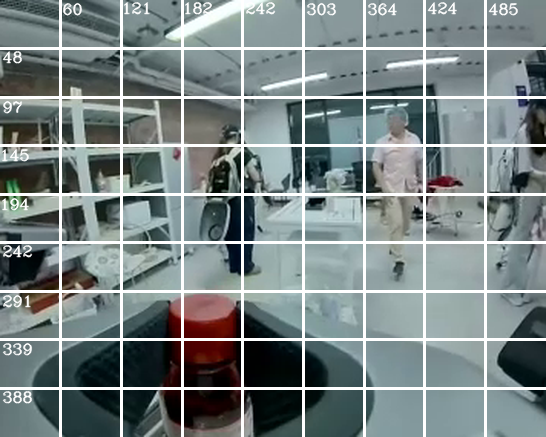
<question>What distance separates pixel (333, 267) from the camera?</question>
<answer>~2.60 m</answer>
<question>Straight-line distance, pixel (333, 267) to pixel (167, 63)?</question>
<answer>~3.64 m</answer>
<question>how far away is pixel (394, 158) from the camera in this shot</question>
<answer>~2.30 m</answer>
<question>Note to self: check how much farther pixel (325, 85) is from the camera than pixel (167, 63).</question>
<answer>~1.90 m</answer>
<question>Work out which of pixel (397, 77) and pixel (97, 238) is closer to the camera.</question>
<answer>pixel (97, 238)</answer>
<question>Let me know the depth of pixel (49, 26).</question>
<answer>~0.93 m</answer>
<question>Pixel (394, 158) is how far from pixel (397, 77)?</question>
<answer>~3.32 m</answer>
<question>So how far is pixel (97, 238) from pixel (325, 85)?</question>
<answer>~5.16 m</answer>
